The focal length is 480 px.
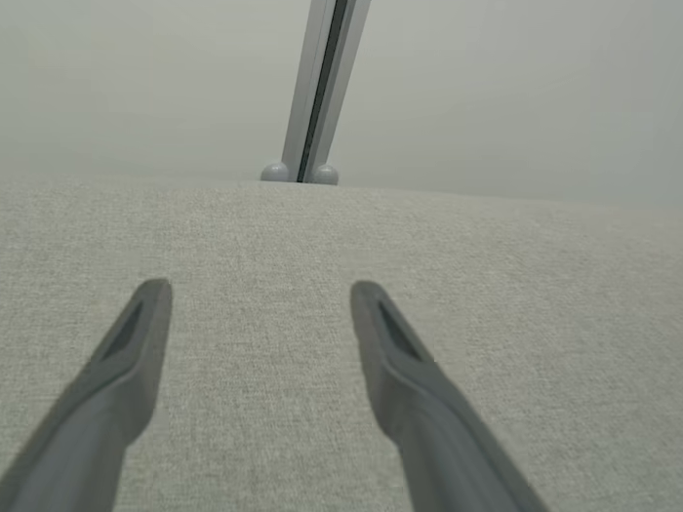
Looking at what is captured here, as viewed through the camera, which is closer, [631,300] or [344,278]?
[344,278]

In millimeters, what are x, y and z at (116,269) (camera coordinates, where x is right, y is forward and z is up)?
(-118, 239, -7)

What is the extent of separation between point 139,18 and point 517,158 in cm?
58.1

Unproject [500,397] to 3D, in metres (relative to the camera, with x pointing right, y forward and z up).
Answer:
(0.071, 0.227, -0.064)

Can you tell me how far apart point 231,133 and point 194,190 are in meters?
0.302

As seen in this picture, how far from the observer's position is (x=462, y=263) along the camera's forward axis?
31.6cm

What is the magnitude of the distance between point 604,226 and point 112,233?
0.384 metres

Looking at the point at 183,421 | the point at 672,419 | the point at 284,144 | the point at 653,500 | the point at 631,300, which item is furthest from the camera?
the point at 284,144

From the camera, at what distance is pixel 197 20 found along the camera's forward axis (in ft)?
1.736

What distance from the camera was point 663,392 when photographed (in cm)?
25.8

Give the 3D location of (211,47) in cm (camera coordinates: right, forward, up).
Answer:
(-15.4, 55.1, 24.9)

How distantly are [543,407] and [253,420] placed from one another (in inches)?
5.24

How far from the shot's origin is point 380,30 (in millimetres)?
609

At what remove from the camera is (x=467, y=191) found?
797 millimetres

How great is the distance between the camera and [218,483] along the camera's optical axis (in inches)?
6.36

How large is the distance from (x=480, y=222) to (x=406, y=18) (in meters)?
0.353

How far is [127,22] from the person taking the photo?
1.658ft

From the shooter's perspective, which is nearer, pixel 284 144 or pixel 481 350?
pixel 481 350

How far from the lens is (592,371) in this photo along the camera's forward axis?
0.257 meters

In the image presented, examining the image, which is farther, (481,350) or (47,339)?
(481,350)

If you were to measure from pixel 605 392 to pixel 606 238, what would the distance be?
0.633 feet

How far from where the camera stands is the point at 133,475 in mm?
156

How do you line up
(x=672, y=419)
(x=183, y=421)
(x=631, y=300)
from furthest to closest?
(x=631, y=300) → (x=672, y=419) → (x=183, y=421)
